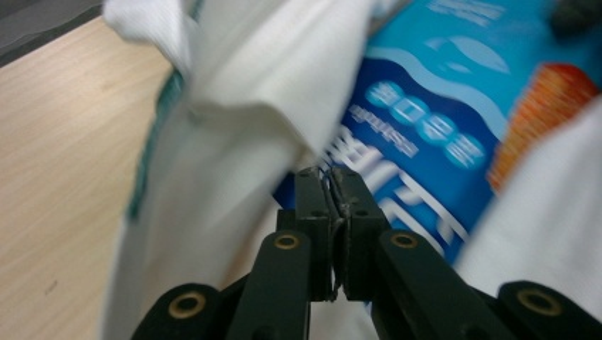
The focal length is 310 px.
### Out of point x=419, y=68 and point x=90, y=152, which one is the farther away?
point x=90, y=152

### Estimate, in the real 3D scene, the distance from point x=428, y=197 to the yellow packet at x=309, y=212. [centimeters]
not visible

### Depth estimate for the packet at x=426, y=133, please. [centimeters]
14.5 centimeters

